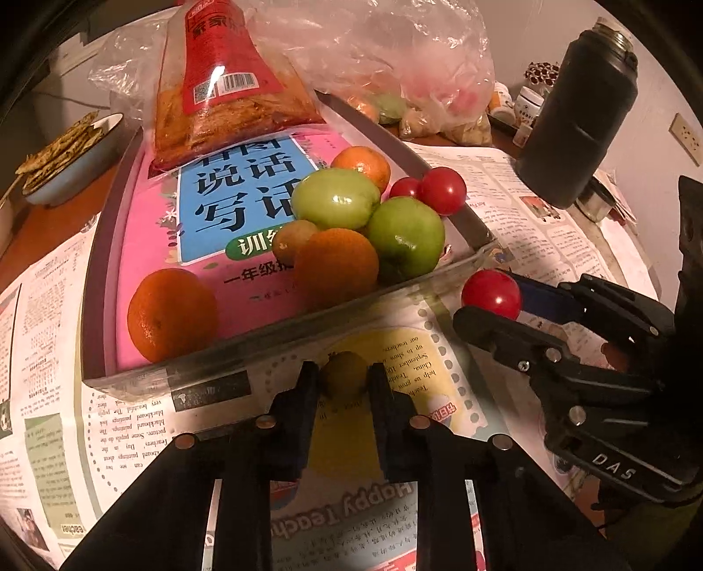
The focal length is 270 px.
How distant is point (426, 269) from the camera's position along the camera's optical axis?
5.11 inches

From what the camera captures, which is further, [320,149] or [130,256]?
[320,149]

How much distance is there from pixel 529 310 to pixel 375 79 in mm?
269

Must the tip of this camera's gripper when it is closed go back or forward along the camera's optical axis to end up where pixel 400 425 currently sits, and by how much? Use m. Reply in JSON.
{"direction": "back", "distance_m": 0.051}

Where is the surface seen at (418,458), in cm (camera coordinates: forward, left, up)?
(6.8, -2.1, -4.7)

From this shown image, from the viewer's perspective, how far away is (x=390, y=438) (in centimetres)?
7.5

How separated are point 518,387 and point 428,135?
0.308 meters

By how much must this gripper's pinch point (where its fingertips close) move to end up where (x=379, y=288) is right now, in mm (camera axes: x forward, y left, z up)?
(8, -17, 41)

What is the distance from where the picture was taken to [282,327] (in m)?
0.100

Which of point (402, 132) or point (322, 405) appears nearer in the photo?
point (322, 405)

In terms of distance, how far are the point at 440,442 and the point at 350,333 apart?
0.269ft

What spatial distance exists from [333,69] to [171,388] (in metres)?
0.314

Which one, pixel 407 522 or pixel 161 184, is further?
pixel 161 184

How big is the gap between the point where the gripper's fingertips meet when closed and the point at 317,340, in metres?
0.021

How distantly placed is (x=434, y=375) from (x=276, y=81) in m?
0.287

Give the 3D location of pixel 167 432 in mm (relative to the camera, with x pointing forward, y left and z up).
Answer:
(102, 90, -66)

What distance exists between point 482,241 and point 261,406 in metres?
0.153

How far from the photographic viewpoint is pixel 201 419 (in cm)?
11.0

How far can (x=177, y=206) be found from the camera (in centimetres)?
16.7

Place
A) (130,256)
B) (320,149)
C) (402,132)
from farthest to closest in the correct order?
(402,132) → (320,149) → (130,256)

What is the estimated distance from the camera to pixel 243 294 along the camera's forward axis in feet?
0.451

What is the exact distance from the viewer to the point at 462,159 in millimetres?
274

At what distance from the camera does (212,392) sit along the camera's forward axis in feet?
0.387

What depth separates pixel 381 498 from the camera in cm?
10.1

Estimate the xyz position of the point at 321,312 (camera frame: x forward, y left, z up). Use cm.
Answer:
(10.5, 1.0, -0.5)

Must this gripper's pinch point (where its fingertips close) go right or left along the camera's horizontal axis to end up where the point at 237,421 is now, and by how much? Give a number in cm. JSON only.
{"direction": "left", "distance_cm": 5.2}

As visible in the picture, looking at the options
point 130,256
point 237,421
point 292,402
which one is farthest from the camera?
point 130,256
